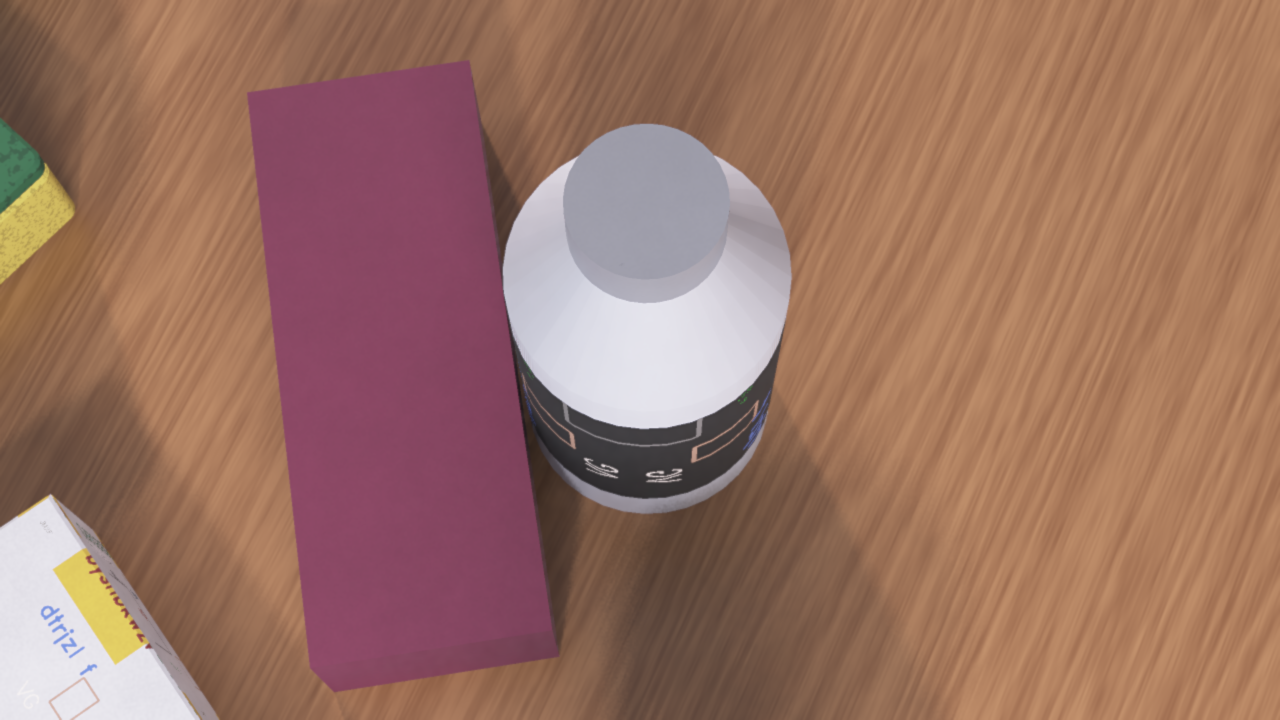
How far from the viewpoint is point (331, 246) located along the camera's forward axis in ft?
1.52

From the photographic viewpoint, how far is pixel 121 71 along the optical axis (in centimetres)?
51.6

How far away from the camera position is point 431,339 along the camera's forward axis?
458 mm

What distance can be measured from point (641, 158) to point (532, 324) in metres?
0.04

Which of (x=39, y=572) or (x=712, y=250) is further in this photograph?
(x=39, y=572)

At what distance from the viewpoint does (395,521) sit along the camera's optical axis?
446 millimetres

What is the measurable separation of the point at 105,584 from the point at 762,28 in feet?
0.69

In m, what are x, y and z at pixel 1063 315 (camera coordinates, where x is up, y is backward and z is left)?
(0.011, -0.495, -0.101)

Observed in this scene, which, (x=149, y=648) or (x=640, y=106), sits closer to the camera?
(x=149, y=648)

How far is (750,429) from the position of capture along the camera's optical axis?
452mm

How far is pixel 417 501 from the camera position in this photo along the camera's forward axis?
44.7 centimetres

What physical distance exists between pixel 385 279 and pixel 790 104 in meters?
0.12

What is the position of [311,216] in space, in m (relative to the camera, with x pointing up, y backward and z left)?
(0.032, -0.467, 0.074)

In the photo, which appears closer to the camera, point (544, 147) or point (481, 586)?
point (481, 586)

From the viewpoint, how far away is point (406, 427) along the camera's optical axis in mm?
452

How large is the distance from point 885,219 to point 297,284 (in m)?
0.14

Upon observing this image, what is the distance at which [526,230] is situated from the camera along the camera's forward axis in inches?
15.88
